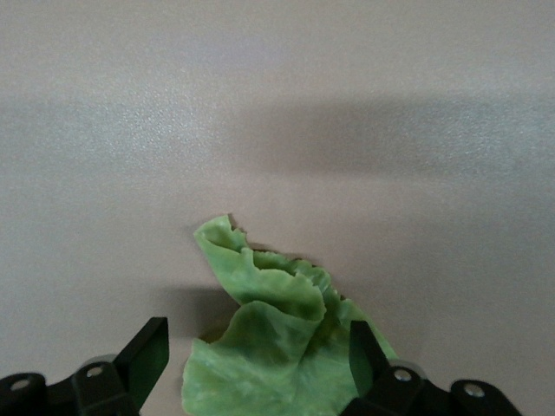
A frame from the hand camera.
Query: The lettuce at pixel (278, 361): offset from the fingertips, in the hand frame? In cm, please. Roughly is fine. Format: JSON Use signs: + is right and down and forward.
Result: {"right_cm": 1, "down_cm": 1, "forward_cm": -1}
